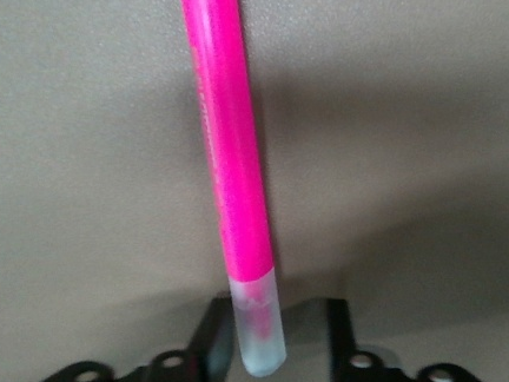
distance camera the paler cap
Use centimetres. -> 14.9 centimetres.
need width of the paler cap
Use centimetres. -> It's about 1.5 centimetres across.
